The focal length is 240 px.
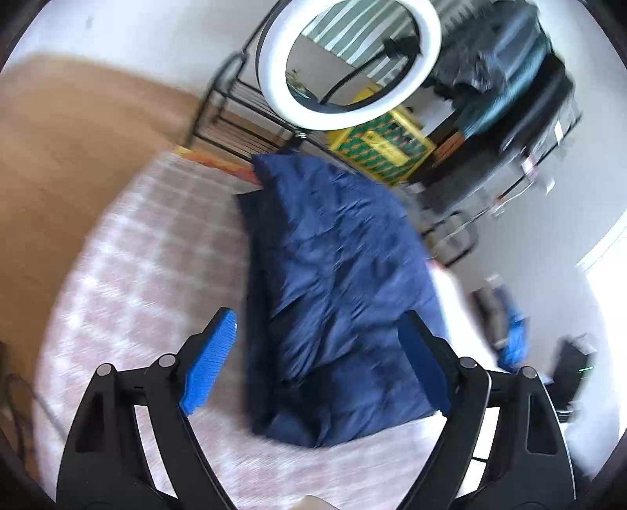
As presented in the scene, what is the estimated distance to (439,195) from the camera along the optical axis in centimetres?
82.6

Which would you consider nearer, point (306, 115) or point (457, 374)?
point (457, 374)

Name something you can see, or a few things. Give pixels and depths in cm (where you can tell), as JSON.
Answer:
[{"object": "ring light", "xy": [348, 59]}, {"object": "folded navy padded jacket", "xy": [336, 283], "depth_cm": 21.8}]

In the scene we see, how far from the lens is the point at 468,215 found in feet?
4.072

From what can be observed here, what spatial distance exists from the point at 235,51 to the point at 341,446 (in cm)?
135.4

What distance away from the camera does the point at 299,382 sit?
14.9 centimetres

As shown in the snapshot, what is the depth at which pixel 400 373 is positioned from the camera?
20.2 centimetres

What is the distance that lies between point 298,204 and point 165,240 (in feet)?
0.461

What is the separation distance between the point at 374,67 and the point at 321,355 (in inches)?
34.34

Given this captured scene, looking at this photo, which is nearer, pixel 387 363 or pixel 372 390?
pixel 372 390

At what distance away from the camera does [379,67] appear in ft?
2.102

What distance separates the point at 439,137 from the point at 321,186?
881 millimetres

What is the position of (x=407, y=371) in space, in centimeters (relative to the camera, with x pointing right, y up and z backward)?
(9.5, -12.7, -20.8)

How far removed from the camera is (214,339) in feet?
0.282

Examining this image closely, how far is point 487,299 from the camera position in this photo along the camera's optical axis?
1.824ft

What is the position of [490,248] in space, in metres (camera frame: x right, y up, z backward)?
(1.231, -0.015, -1.348)

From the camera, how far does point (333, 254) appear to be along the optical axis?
0.786 feet

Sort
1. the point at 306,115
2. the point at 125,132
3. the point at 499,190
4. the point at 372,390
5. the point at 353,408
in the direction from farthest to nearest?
the point at 499,190
the point at 125,132
the point at 306,115
the point at 372,390
the point at 353,408
